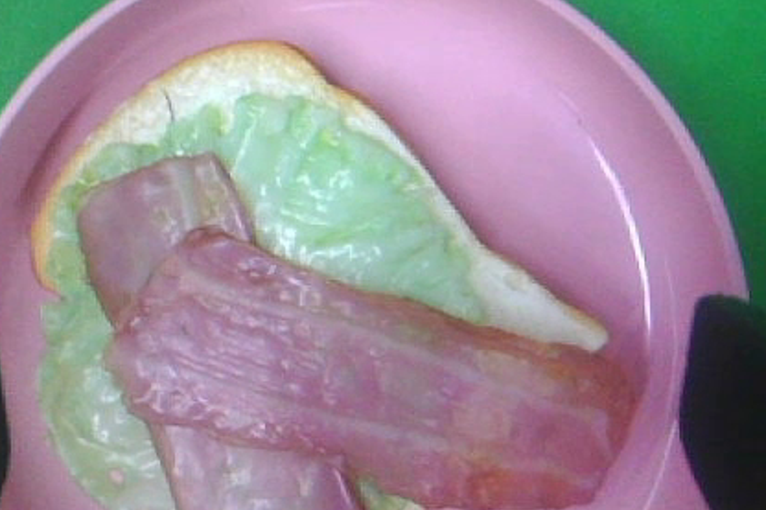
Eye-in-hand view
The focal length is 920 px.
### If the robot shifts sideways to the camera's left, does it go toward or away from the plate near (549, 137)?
away from

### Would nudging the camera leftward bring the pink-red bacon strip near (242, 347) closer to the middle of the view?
yes

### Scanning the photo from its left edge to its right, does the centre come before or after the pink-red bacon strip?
after

